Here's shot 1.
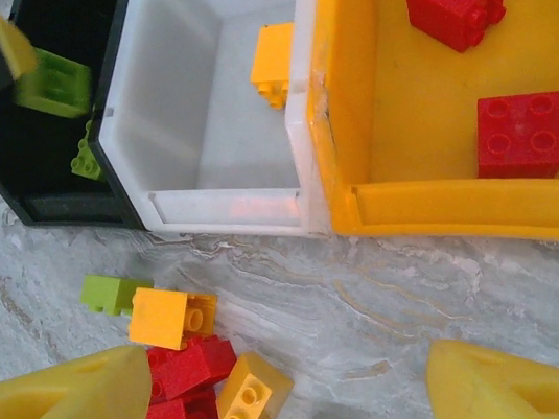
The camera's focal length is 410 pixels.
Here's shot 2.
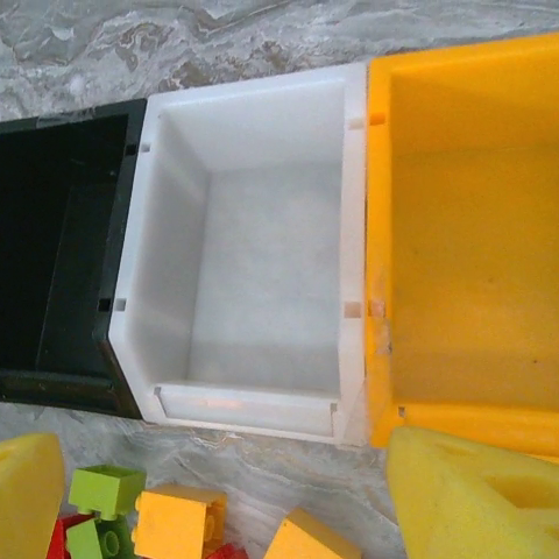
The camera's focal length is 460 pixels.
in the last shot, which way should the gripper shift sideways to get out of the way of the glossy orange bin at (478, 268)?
left
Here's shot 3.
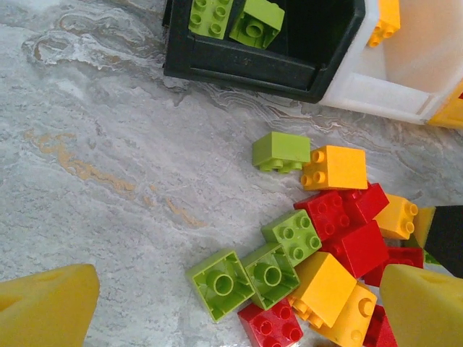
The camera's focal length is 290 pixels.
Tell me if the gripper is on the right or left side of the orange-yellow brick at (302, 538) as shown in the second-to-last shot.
left
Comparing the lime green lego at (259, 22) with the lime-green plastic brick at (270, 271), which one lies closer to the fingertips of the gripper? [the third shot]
lime-green plastic brick
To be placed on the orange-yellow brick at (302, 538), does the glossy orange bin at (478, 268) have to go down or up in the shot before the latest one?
down
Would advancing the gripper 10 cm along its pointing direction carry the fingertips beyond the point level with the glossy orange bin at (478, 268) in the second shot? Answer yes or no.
no
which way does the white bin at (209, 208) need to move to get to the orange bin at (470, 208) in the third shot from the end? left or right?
right
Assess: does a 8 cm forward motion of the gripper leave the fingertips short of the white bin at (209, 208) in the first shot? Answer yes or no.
yes
